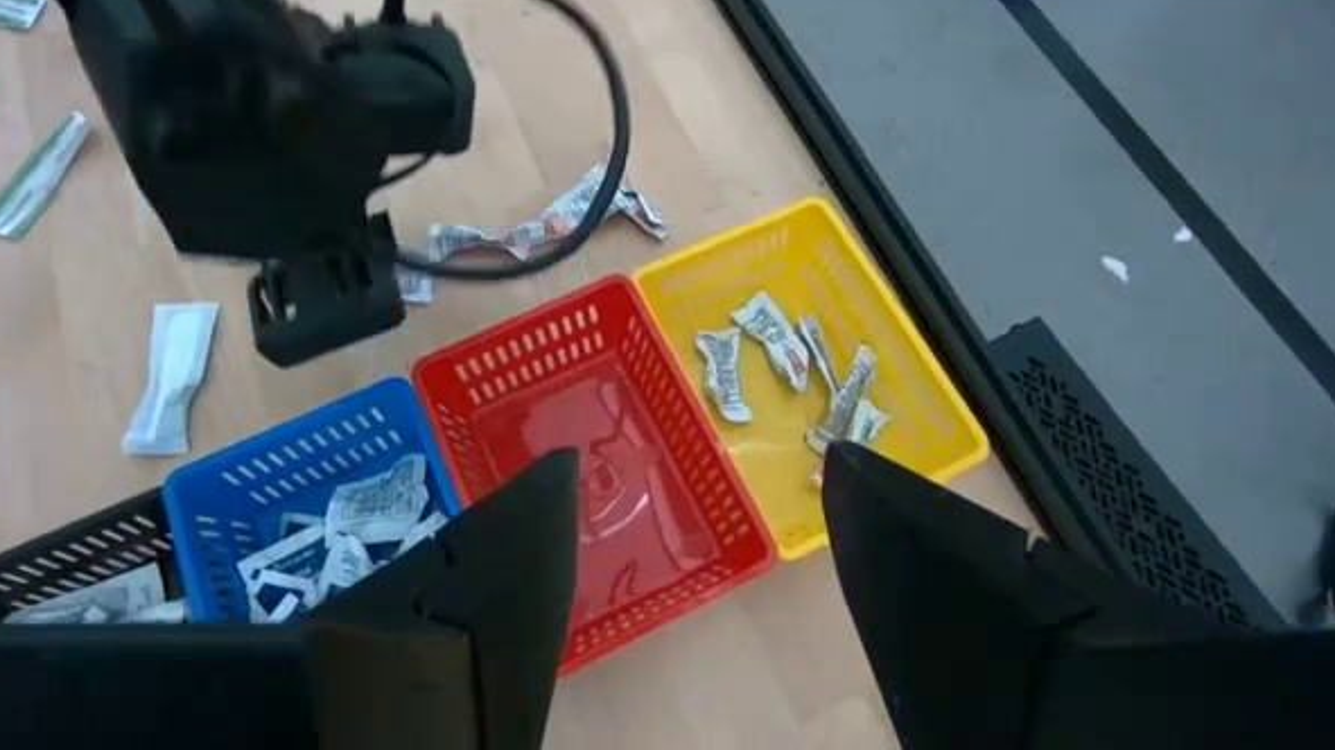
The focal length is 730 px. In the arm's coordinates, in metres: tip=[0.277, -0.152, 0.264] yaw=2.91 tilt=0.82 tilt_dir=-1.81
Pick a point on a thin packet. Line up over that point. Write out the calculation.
Thin packet: pixel (757, 317)
Spot straight below the gripper: (651, 621)
Error right in the image ≈ 0.063 m
Error up in the image ≈ 0.162 m
Image right, in the arm's axes = (cos(yaw), sin(yaw)) = (cos(2.91), sin(2.91)) = (-0.973, 0.230)
Image up, in the arm's axes = (-sin(yaw), cos(yaw)) = (-0.230, -0.973)
Move = error right * image right + error up * image up = 0.063 * (-0.973, 0.230) + 0.162 * (-0.230, -0.973) = (-0.099, -0.143) m
New position = tip + move = (0.277, -0.152) + (-0.099, -0.143) = (0.178, -0.295) m
Distance to move = sqrt((-0.099)^2 + (-0.143)^2) = 0.174 m
Already lined up (within 0.02 m)? 0.174 >= 0.02, so no
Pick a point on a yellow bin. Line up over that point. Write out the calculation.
Yellow bin: pixel (793, 256)
Spot straight below the gripper: (651, 621)
Error right in the image ≈ 0.082 m
Error up in the image ≈ 0.189 m
Image right, in the arm's axes = (cos(yaw), sin(yaw)) = (cos(2.91), sin(2.91)) = (-0.973, 0.230)
Image up, in the arm's axes = (-sin(yaw), cos(yaw)) = (-0.230, -0.973)
Move = error right * image right + error up * image up = 0.082 * (-0.973, 0.230) + 0.189 * (-0.230, -0.973) = (-0.123, -0.165) m
New position = tip + move = (0.277, -0.152) + (-0.123, -0.165) = (0.154, -0.317) m
Distance to move = sqrt((-0.123)^2 + (-0.165)^2) = 0.206 m
Already lined up (within 0.02 m)? 0.206 >= 0.02, so no
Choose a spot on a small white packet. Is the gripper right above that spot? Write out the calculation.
Small white packet: pixel (156, 437)
Spot straight below the gripper: (651, 621)
Error right in the image ≈ -0.251 m
Error up in the image ≈ 0.092 m
Image right, in the arm's axes = (cos(yaw), sin(yaw)) = (cos(2.91), sin(2.91)) = (-0.973, 0.230)
Image up, in the arm's axes = (-sin(yaw), cos(yaw)) = (-0.230, -0.973)
Move = error right * image right + error up * image up = -0.251 * (-0.973, 0.230) + 0.092 * (-0.230, -0.973) = (0.223, -0.147) m
New position = tip + move = (0.277, -0.152) + (0.223, -0.147) = (0.500, -0.299) m
Distance to move = sqrt(0.223^2 + (-0.147)^2) = 0.267 m
Lined up (within 0.02 m)? 0.267 >= 0.02, so no
